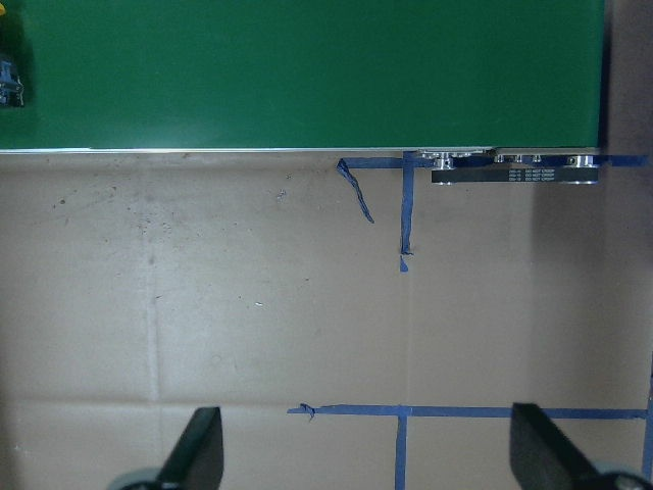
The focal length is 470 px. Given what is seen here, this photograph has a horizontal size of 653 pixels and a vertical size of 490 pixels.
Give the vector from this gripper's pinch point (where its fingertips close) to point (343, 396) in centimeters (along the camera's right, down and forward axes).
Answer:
(0.3, 8.9, 30.5)

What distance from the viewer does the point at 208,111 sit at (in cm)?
36.6

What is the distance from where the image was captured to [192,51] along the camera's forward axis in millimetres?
361

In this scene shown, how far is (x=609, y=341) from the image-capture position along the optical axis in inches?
17.54

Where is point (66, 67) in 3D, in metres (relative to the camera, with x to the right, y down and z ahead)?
(-0.203, -0.139, 0.367)

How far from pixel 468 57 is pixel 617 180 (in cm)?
19.0

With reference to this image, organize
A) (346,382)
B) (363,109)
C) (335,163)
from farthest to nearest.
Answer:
(346,382), (335,163), (363,109)

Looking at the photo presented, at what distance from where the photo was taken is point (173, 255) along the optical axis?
453mm

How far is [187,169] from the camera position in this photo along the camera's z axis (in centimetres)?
44.1

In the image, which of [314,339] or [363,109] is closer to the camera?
[363,109]

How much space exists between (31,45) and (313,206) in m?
0.259

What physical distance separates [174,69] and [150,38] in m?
0.030

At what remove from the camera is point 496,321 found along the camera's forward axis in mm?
448

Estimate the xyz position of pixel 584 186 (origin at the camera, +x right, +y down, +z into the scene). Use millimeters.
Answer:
(232, -55, 427)

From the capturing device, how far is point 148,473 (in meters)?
0.485

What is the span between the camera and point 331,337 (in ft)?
1.501

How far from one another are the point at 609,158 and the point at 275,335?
0.346m

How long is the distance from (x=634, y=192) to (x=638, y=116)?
6.6 cm

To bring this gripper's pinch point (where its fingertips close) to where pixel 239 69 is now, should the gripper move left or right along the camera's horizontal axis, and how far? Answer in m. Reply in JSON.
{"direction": "left", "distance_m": 0.080}

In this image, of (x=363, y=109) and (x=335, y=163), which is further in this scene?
(x=335, y=163)

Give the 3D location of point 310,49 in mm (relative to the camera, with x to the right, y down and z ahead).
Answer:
(-13, -149, 357)

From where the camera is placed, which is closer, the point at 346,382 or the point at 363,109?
the point at 363,109

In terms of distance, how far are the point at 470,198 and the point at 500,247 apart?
0.176 feet

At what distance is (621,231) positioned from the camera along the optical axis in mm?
431

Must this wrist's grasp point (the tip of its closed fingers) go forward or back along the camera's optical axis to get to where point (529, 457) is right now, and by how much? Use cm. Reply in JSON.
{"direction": "back", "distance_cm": 2.8}

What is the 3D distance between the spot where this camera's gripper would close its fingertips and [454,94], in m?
0.274

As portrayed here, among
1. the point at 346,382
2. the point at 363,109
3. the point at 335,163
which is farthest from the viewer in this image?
the point at 346,382
